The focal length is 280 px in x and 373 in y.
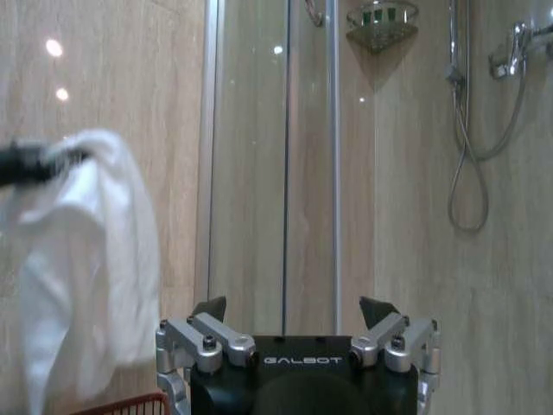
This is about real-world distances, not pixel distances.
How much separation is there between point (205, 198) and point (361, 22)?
0.96 m

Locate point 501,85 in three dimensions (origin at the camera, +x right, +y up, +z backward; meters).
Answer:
(0.768, 0.324, -0.967)

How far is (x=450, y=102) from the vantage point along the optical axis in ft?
3.58

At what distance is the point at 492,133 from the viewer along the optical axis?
98.0 cm

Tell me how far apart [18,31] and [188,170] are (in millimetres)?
424

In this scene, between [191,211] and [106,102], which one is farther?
[191,211]

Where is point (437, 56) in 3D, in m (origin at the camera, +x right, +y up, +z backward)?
(0.649, 0.472, -1.147)

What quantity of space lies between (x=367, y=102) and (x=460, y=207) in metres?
0.55

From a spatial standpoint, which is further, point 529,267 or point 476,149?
point 476,149

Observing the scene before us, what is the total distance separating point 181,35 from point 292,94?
47.7 centimetres

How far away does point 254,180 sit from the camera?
61.8 centimetres

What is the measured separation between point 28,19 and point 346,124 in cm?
106.2

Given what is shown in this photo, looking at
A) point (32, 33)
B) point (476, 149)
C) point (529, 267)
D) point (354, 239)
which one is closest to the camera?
point (32, 33)

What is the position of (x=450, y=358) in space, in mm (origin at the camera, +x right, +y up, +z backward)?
(627, -408, -1020)

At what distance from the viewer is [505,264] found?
3.012ft

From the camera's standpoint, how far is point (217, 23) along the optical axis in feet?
2.84

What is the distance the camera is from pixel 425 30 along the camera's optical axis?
3.927 ft

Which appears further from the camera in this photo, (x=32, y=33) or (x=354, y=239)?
(x=354, y=239)

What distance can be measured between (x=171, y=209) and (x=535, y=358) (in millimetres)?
1132

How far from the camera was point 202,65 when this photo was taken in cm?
85.9

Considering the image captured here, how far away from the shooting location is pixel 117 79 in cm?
72.4

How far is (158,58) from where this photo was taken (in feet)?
2.58

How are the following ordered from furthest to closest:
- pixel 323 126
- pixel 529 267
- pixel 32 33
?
pixel 529 267 > pixel 32 33 > pixel 323 126
